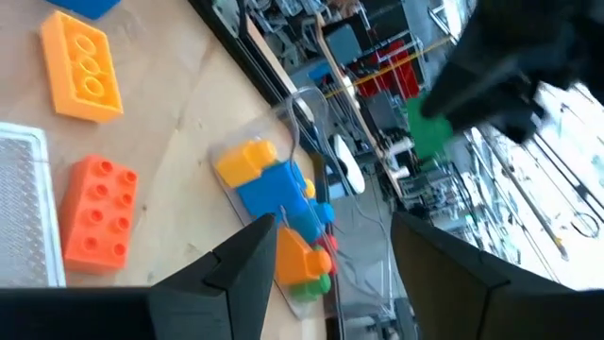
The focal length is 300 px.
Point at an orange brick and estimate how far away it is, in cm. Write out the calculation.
Location: (97, 206)
Edge pixels: (88, 272), (103, 158)
Size in the image = sqrt((103 - 88)**2 + (272 - 158)**2) = 115 px
Actual size ~ 6.6 cm
Distance from the camera = focal length * actual size / size in the image = 300 * 6.6 / 115 = 17.2 cm
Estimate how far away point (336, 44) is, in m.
2.014
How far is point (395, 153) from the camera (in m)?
2.958
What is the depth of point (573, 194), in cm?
367.0
